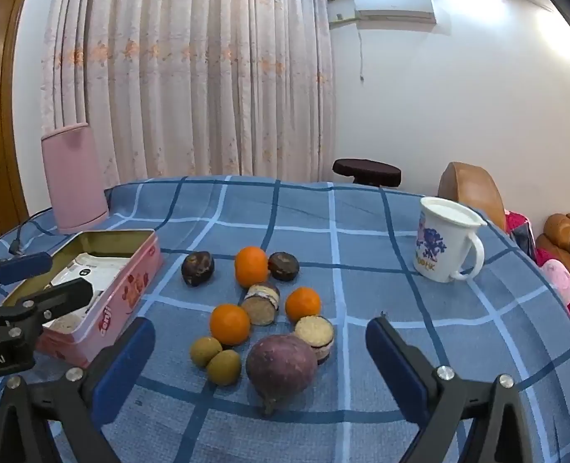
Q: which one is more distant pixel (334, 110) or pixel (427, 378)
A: pixel (334, 110)
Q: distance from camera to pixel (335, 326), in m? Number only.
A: 0.232
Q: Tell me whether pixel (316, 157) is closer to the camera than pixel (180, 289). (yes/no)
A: no
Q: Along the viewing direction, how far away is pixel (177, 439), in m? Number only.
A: 0.118
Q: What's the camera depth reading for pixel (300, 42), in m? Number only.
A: 1.761
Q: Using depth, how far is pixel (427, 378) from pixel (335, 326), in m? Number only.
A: 0.175
